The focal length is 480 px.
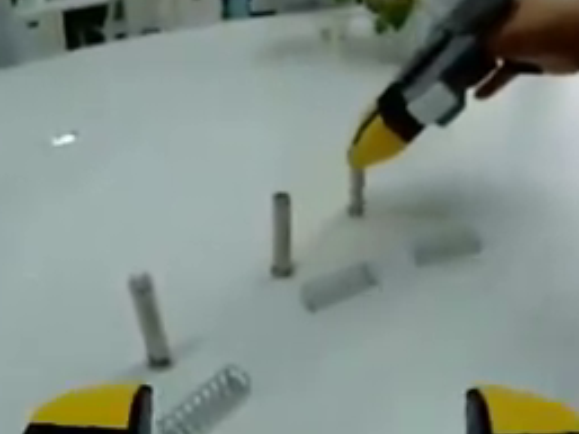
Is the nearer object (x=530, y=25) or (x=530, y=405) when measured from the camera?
(x=530, y=405)

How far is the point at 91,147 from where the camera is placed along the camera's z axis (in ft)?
1.709

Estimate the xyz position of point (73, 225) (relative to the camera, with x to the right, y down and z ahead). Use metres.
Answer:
(-0.182, 0.011, 0.374)

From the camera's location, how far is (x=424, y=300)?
294 millimetres

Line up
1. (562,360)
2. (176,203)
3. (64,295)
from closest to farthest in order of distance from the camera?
1. (562,360)
2. (64,295)
3. (176,203)

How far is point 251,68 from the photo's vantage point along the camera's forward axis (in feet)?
2.734

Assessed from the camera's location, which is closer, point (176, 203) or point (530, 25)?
point (530, 25)

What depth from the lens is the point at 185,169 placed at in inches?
18.34

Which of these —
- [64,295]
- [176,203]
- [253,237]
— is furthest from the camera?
[176,203]

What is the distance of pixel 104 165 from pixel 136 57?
574mm

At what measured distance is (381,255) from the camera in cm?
33.9

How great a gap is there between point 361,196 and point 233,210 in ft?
0.348

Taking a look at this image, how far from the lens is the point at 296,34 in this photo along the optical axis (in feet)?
3.727

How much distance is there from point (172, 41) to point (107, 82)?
38.3cm

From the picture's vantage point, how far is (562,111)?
2.065 ft

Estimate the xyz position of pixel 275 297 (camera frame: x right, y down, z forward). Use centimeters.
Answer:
(-0.9, 5.2, 30.2)

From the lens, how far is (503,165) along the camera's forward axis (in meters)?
0.465

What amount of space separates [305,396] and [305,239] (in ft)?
0.478

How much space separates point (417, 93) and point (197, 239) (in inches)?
7.61

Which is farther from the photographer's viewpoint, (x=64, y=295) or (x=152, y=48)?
(x=152, y=48)

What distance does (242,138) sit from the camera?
1.747ft

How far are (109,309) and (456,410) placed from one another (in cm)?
21.4

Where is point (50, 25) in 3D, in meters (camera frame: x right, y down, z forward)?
(-1.495, -1.132, 2.504)
